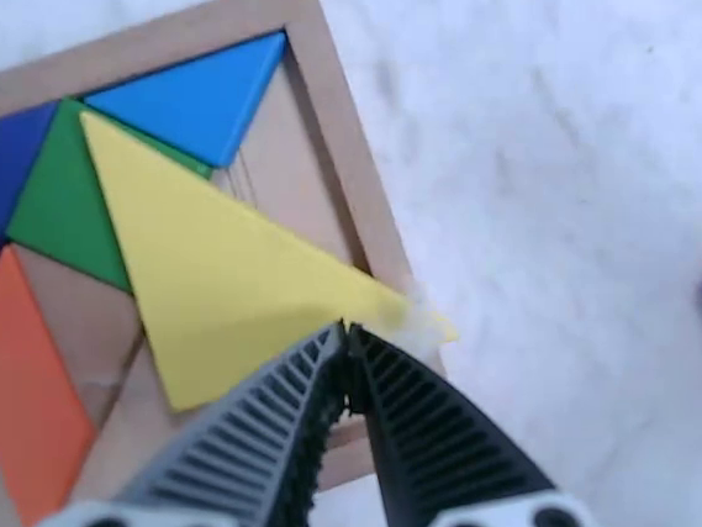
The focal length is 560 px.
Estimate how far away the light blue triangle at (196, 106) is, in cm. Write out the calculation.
True span ≈ 2.5 cm
Edges: (182, 64), (217, 167)
Span in the image = √((217 - 182)² + (167 - 64)²) = 109 px
Depth = focal length · true span / span in the image = 560 · 2.5 / 109 = 12.8 cm
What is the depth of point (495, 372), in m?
0.15
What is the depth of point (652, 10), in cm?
14.1
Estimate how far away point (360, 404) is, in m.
0.11
